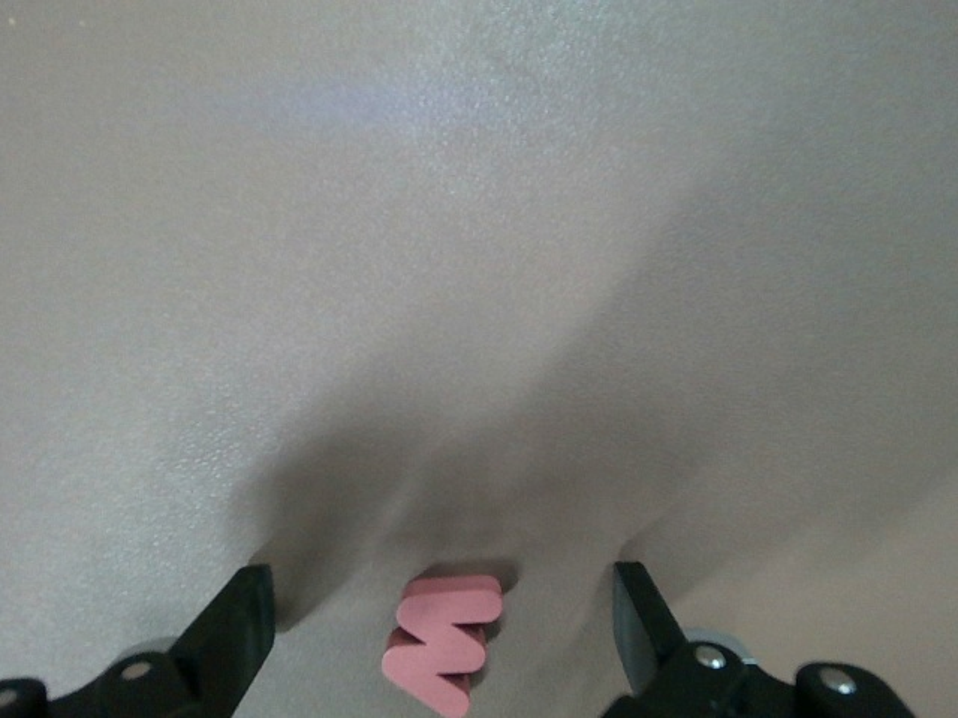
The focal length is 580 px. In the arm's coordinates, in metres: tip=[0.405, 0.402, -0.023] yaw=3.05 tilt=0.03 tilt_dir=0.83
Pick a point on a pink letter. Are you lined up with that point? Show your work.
Pink letter: at (445, 642)
Going straight down, the gripper lands at: (443, 572)
Offset right in the picture ≈ 0.002 m
Offset up in the picture ≈ -0.007 m
Picture right, in the arm's axes = (cos(yaw), sin(yaw)) = (cos(3.05), sin(3.05)) = (-0.996, 0.091)
Picture up, in the arm's axes = (-sin(yaw), cos(yaw)) = (-0.091, -0.996)
Move = offset right · picture right + offset up · picture up = 0.002 · (-0.996, 0.091) + (-0.007) · (-0.091, -0.996) = (-0.001, 0.007) m
Goal = tip + move = (0.405, 0.402) + (-0.001, 0.007) = (0.404, 0.409) m
Distance to move = √((-0.001)² + 0.007²) = 0.007 m
Lined up (within 0.02 m)? 0.007 < 0.02, so yes
